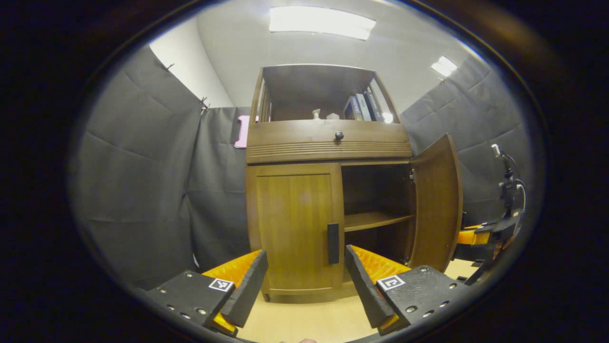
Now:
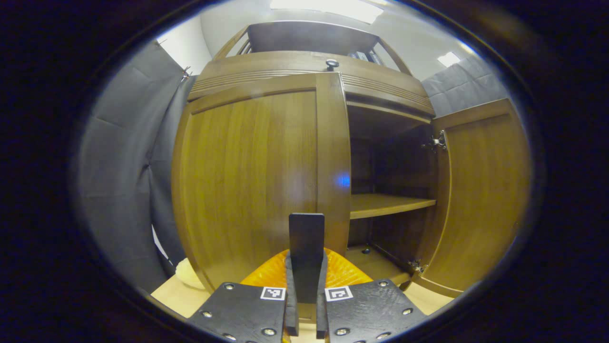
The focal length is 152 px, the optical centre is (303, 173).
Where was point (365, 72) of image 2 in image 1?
[361, 135]
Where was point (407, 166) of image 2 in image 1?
[396, 191]
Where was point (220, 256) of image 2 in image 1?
[282, 254]
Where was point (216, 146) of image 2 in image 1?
[282, 196]
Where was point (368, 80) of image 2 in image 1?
[363, 143]
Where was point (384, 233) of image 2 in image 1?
[383, 239]
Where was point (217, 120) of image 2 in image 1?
[279, 181]
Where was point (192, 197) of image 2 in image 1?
[266, 223]
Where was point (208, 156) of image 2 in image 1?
[277, 201]
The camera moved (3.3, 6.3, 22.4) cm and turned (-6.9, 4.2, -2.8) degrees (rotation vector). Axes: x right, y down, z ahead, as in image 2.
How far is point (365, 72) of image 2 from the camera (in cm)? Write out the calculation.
Match in image 1: (361, 135)
Lens distortion: too large to triangulate
Estimated depth ≈ 25.1 cm
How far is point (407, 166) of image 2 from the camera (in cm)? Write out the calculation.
Match in image 1: (396, 191)
Lens distortion: too large to triangulate
Estimated depth ≈ 40.6 cm
